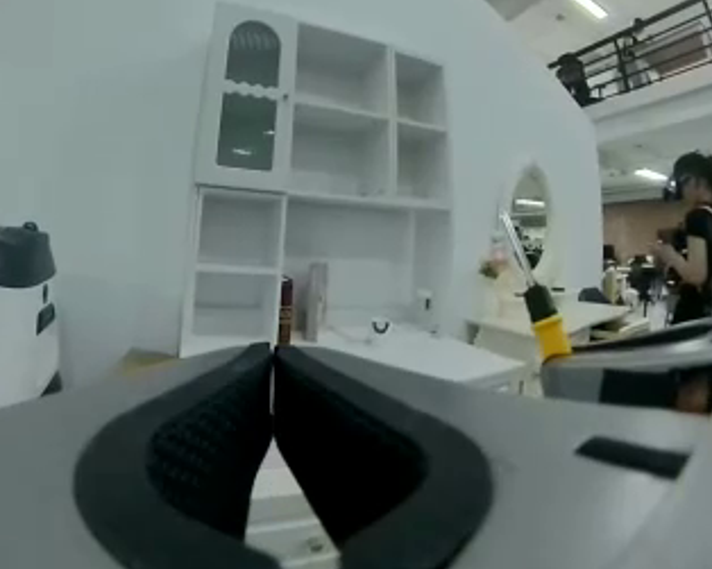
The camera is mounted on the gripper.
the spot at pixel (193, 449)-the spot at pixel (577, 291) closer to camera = spot at pixel (193, 449)
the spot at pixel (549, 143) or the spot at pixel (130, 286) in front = spot at pixel (130, 286)
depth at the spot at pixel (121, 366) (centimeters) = 92.9
